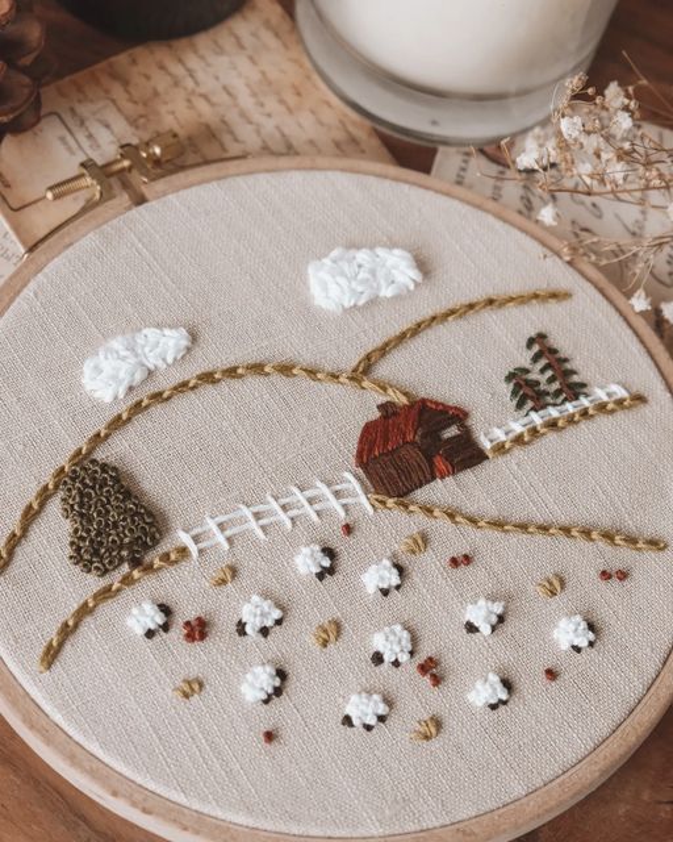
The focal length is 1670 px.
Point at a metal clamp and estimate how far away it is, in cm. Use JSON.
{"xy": [124, 162], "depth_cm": 40.1}
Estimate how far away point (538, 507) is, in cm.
35.9
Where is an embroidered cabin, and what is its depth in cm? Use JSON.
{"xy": [416, 446], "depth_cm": 35.8}
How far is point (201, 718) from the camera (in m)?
0.334
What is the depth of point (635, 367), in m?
0.375
